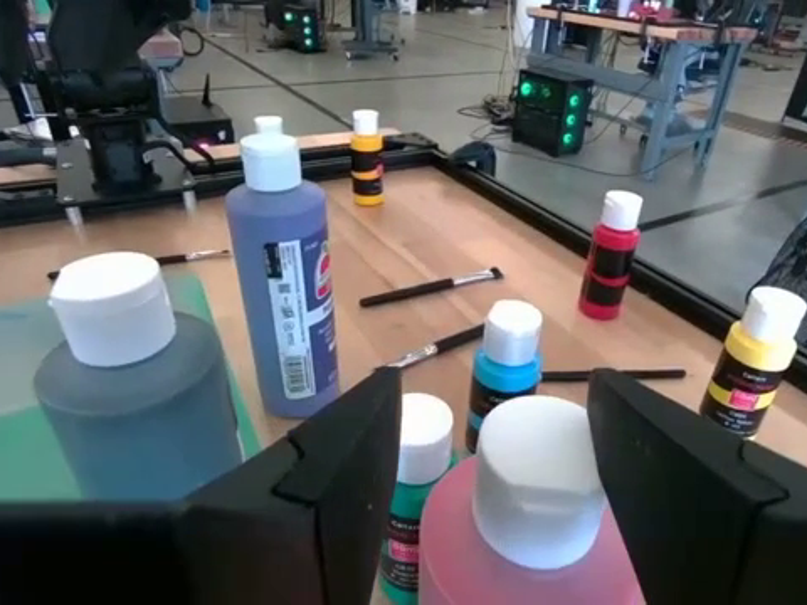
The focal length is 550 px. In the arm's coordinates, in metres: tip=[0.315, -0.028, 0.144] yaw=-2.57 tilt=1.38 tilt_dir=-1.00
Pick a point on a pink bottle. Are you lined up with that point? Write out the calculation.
Pink bottle: at (522, 545)
Going straight down, the gripper lands at: (499, 415)
Gap right in the picture: about 0.004 m
Gap up in the picture: about -0.018 m
Picture right, in the arm's axes = (cos(yaw), sin(yaw)) = (cos(-2.57), sin(-2.57)) = (-0.841, -0.541)
Picture up, in the arm's axes = (-sin(yaw), cos(yaw)) = (0.541, -0.841)
Move = gap right * picture right + gap up * picture up = 0.004 * (-0.841, -0.541) + (-0.018) * (0.541, -0.841) = (-0.013, 0.013) m
New position = tip + move = (0.315, -0.028) + (-0.013, 0.013) = (0.302, -0.015) m
Distance to move = sqrt((-0.013)^2 + 0.013^2) = 0.018 m
Lined up (within 0.02 m)? 0.018 < 0.02, so yes
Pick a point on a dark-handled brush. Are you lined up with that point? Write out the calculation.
Dark-handled brush: at (436, 286)
Going straight down, the gripper lands at: (499, 415)
Gap right in the picture: about -0.019 m
Gap up in the picture: about 0.316 m
Picture right, in the arm's axes = (cos(yaw), sin(yaw)) = (cos(-2.57), sin(-2.57)) = (-0.841, -0.541)
Picture up, in the arm's axes = (-sin(yaw), cos(yaw)) = (0.541, -0.841)
Move = gap right * picture right + gap up * picture up = -0.019 * (-0.841, -0.541) + 0.316 * (0.541, -0.841) = (0.187, -0.255) m
New position = tip + move = (0.315, -0.028) + (0.187, -0.255) = (0.502, -0.283) m
Distance to move = sqrt(0.187^2 + (-0.255)^2) = 0.316 m
Lined up (within 0.02 m)? 0.316 >= 0.02, so no
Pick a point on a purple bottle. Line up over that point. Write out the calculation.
Purple bottle: at (278, 226)
Going straight down, the gripper lands at: (499, 415)
Gap right in the picture: about -0.093 m
Gap up in the picture: about 0.157 m
Picture right, in the arm's axes = (cos(yaw), sin(yaw)) = (cos(-2.57), sin(-2.57)) = (-0.841, -0.541)
Picture up, in the arm's axes = (-sin(yaw), cos(yaw)) = (0.541, -0.841)
Move = gap right * picture right + gap up * picture up = -0.093 * (-0.841, -0.541) + 0.157 * (0.541, -0.841) = (0.163, -0.082) m
New position = tip + move = (0.315, -0.028) + (0.163, -0.082) = (0.478, -0.110) m
Distance to move = sqrt(0.163^2 + (-0.082)^2) = 0.182 m
Lined up before moving (within 0.02 m)? 0.182 >= 0.02, so no
